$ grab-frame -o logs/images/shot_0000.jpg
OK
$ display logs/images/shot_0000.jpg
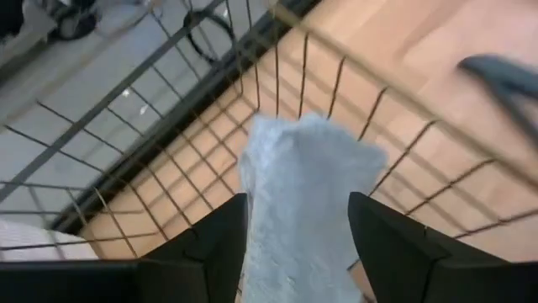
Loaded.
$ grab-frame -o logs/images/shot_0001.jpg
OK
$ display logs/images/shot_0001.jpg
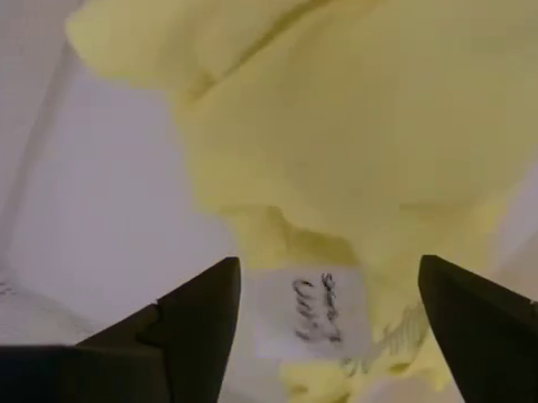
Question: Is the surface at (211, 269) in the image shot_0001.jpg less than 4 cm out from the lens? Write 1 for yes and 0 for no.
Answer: 0

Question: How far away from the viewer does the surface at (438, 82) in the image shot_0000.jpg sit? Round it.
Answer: Roughly 26 cm.

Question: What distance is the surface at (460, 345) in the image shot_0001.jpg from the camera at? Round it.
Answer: Close to 8 cm.

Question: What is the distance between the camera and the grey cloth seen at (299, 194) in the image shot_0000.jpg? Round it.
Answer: The depth is 16 cm.

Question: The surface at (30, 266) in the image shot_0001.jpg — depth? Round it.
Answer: Around 23 cm.

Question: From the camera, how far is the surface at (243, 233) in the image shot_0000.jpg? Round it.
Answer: It's about 9 cm away.

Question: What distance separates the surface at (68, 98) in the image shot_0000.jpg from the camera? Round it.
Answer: About 157 cm from the camera.

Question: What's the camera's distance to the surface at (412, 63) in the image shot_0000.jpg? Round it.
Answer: 27 cm from the camera.

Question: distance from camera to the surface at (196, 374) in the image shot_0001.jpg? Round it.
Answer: I'd estimate 7 cm.

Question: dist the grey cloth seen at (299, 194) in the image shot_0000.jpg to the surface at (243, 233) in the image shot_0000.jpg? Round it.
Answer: Best guess: 7 cm.

